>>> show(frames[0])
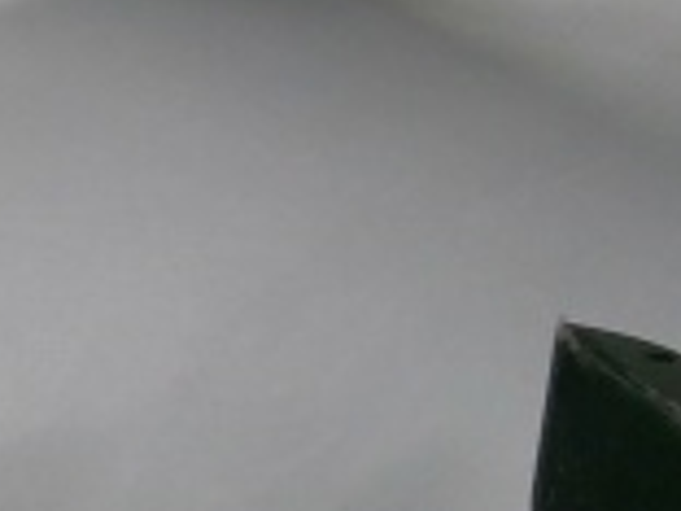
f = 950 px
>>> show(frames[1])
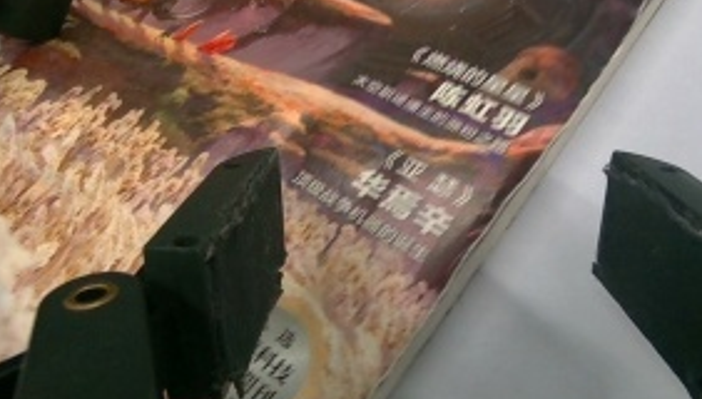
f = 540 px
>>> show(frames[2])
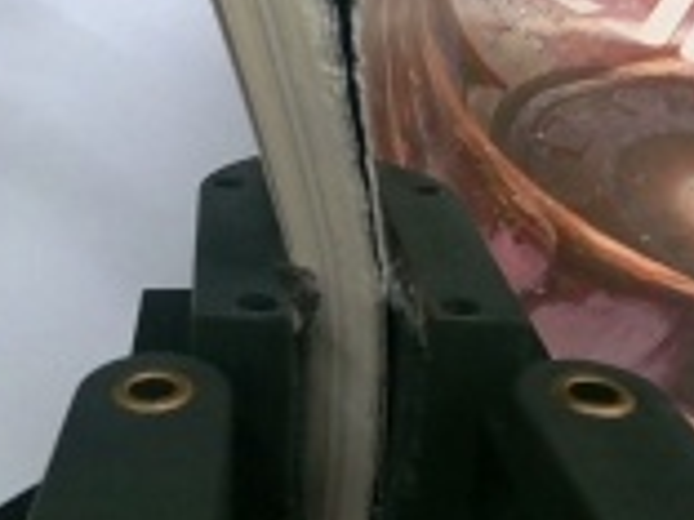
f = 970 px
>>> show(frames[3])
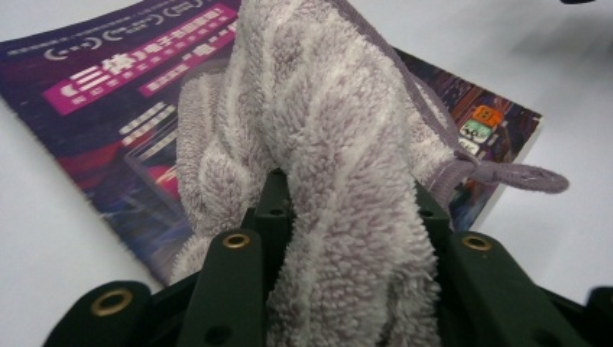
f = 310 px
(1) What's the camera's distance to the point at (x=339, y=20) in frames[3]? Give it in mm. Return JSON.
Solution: {"value_mm": 90}
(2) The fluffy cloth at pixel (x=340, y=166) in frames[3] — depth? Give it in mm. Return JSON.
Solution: {"value_mm": 70}
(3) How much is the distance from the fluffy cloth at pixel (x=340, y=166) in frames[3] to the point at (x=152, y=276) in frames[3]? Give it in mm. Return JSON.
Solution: {"value_mm": 82}
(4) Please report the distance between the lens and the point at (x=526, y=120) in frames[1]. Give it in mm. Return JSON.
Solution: {"value_mm": 125}
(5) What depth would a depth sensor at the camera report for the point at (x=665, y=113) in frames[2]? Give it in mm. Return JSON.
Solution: {"value_mm": 227}
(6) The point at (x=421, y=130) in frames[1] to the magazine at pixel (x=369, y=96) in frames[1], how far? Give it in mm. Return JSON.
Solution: {"value_mm": 18}
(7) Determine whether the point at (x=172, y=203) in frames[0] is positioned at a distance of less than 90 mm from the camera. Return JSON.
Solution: {"value": false}
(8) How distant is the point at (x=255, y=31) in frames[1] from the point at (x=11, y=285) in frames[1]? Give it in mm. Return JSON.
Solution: {"value_mm": 85}
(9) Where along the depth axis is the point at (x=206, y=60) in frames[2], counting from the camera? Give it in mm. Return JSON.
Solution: {"value_mm": 220}
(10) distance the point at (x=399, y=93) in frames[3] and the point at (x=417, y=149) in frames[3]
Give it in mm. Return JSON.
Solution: {"value_mm": 28}
